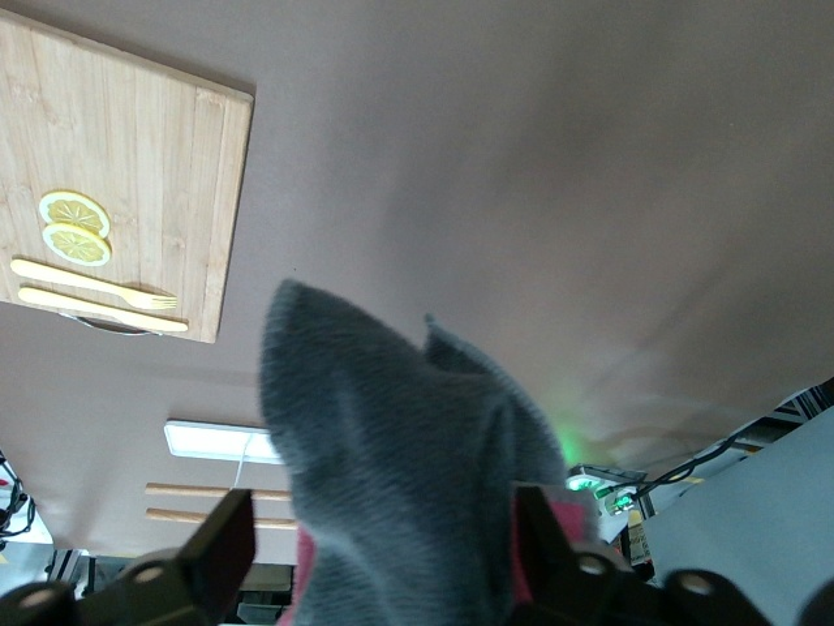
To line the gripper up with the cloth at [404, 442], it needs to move 6 mm to the right.
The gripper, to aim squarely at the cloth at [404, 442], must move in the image up.
